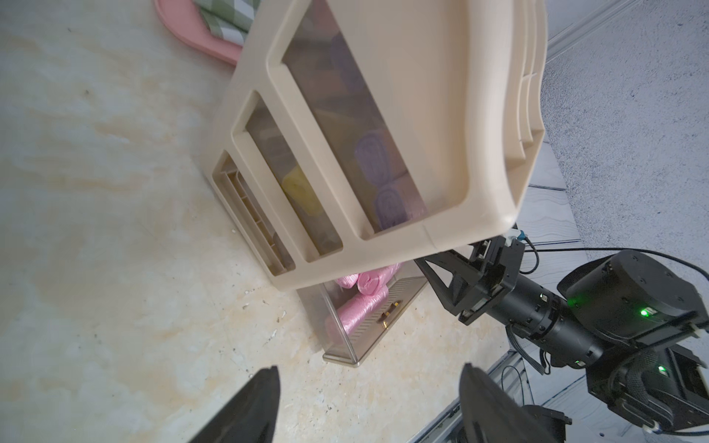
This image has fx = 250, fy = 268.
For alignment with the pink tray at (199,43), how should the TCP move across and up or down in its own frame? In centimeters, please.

left 18.4, up 14.2

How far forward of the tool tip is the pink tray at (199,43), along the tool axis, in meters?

0.279

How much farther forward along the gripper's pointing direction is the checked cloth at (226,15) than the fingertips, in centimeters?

32.3

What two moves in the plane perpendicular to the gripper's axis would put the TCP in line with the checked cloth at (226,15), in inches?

left 6.5, up 6.9

